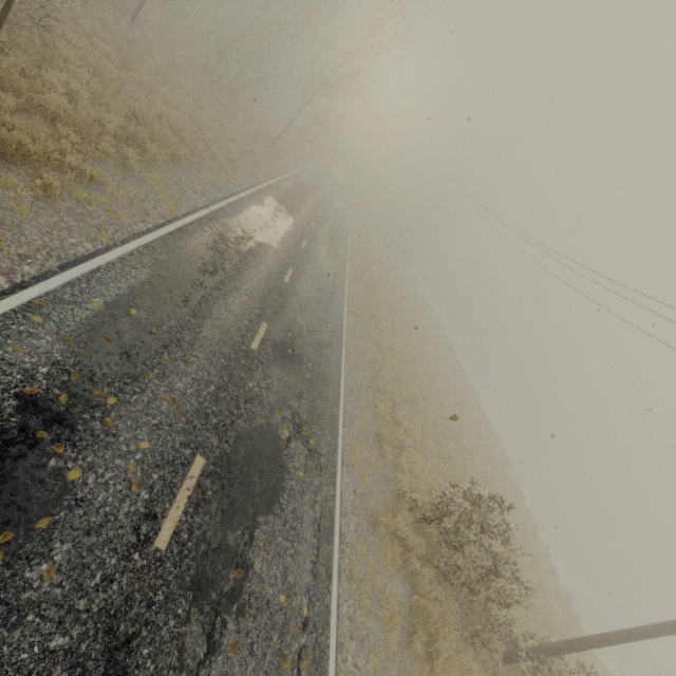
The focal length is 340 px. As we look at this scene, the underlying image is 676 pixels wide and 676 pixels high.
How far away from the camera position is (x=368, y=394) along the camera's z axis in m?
13.8

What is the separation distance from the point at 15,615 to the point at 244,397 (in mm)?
4587

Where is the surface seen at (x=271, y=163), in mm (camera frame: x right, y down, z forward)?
(-4868, -12889, 24922)

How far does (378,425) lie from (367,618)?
628 centimetres

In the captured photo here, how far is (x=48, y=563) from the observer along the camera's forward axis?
11.9 feet

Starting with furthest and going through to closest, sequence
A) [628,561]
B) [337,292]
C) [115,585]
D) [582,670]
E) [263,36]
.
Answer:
[628,561] → [263,36] → [337,292] → [582,670] → [115,585]

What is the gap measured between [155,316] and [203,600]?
502 cm

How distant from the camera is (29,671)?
3.12 metres

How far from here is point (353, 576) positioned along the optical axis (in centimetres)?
733

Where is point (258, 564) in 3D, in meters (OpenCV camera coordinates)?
(-1.30, 3.69, 5.50)

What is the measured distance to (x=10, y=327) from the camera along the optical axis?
4.76m

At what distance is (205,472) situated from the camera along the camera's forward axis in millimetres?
5691

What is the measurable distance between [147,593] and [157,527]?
29.1 inches

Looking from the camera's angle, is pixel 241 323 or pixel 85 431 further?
pixel 241 323

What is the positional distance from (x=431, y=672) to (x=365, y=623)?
2.16 metres

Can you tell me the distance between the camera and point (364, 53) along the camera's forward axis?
23.5 meters

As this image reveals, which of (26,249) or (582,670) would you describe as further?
(582,670)

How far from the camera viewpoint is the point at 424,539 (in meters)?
9.95

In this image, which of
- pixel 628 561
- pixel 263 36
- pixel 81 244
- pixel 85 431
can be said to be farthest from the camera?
pixel 628 561

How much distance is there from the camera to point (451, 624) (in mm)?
8867

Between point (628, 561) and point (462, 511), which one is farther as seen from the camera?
point (628, 561)

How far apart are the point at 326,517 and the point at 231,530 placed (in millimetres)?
2657
